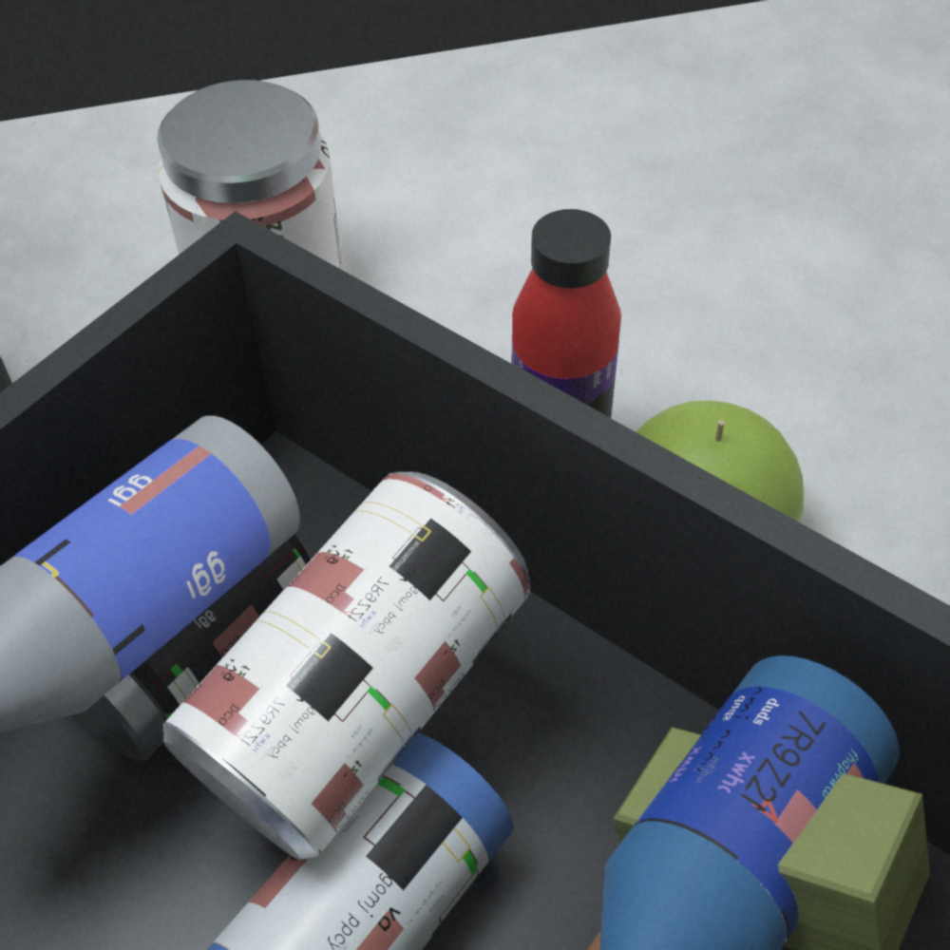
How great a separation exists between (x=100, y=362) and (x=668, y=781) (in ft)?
0.84

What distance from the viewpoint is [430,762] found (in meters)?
0.45

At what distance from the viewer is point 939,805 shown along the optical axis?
0.47 m

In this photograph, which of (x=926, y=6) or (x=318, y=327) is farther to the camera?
(x=926, y=6)

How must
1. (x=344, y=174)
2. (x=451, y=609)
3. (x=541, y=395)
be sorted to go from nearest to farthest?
(x=451, y=609), (x=541, y=395), (x=344, y=174)

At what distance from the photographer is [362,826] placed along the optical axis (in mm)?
440

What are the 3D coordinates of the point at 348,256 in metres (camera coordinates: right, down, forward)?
(-0.066, -0.114, 0.691)

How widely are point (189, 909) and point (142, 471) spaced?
0.529ft

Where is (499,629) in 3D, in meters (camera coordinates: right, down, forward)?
(0.008, 0.053, 0.455)

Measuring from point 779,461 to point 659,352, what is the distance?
5.50 inches

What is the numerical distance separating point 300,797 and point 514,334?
211 mm

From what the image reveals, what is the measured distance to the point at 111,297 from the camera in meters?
0.68

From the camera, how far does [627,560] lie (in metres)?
0.49

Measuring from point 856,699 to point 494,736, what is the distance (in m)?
0.16

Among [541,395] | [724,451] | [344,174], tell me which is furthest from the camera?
[344,174]

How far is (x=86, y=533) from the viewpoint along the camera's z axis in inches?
16.94

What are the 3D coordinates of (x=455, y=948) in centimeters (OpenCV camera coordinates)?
(-0.7, 16.8, 46.9)

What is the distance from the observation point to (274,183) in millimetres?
569

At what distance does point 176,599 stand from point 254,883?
0.391ft

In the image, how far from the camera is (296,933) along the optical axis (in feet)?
1.37

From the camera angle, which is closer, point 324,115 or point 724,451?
point 724,451

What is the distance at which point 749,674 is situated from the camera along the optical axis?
1.432ft
